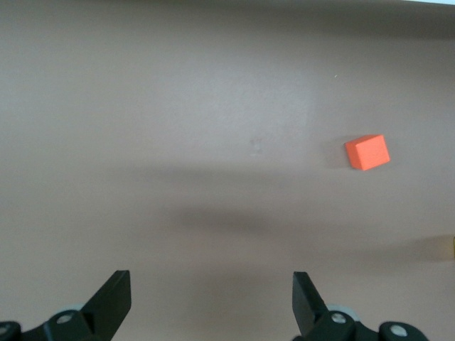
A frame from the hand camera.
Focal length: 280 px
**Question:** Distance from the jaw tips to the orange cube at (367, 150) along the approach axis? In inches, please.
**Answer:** 12

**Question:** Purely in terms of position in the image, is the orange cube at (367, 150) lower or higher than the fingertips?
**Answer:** higher

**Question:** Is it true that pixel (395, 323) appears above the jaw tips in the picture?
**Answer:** no

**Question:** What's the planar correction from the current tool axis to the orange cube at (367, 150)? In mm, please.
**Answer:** 246 to the right, 74 up

